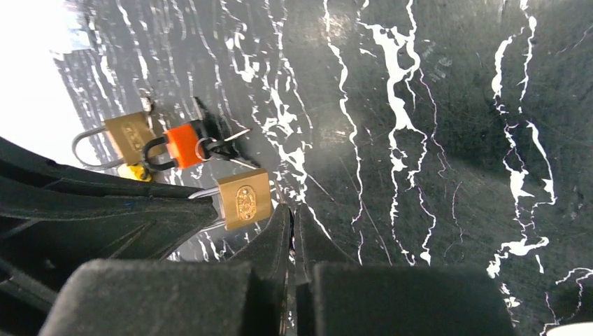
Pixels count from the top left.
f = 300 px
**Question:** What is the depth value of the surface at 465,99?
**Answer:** 15.8 centimetres

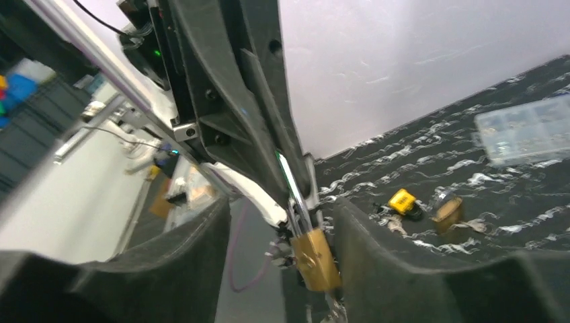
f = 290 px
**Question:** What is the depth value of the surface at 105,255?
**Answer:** 228.8 centimetres

